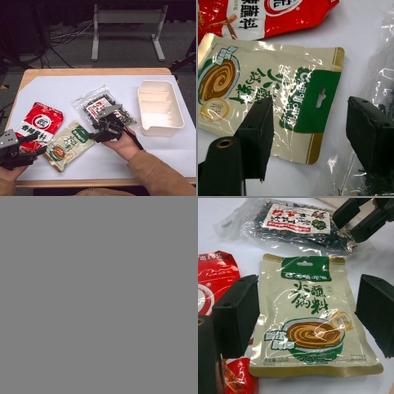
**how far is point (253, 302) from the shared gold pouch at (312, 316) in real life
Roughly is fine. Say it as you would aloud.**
One hundred nineteen millimetres

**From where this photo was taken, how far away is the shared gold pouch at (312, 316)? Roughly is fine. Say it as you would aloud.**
Two hundred nine millimetres

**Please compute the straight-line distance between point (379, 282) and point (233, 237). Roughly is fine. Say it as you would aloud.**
Two hundred seventy-four millimetres

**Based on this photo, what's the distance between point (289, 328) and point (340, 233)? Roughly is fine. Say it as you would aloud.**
Two hundred thirteen millimetres

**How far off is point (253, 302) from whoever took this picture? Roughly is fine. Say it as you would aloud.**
One hundred millimetres

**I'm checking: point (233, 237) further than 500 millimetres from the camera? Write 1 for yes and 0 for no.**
0

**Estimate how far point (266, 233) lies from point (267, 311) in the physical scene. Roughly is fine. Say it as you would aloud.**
One hundred sixty-one millimetres

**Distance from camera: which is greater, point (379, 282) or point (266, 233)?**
Point (266, 233)

